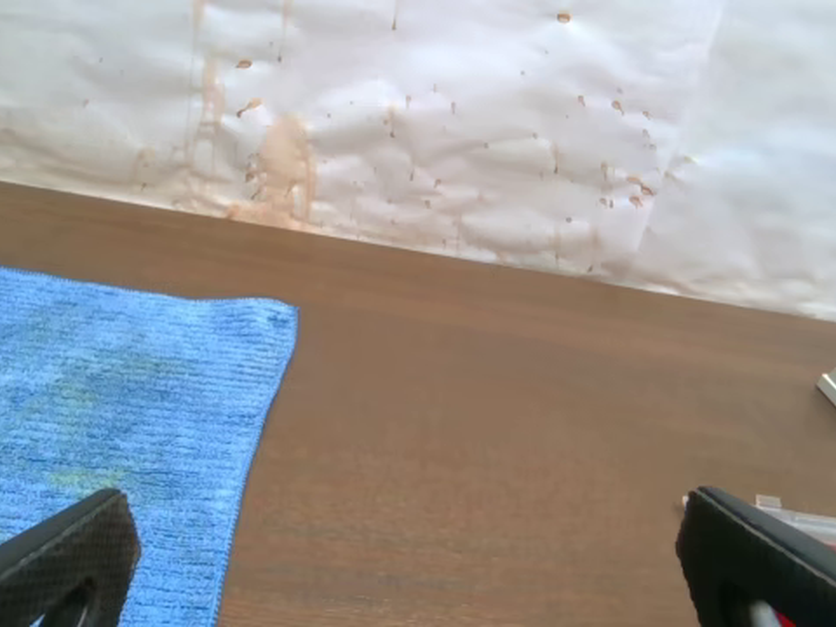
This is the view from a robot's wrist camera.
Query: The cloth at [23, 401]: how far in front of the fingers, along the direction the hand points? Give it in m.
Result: Still 0.183 meters.
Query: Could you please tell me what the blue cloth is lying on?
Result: The blue cloth is lying on the brown wooden surface.
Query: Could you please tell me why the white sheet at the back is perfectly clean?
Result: The white sheet at the back is actually not clean, as it has brown stains and drips on it.
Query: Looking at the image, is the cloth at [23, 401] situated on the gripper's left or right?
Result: I'd say left.
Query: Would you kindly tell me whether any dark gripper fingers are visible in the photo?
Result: Yes, dark gripper fingers are visible at the lower left and lower right.
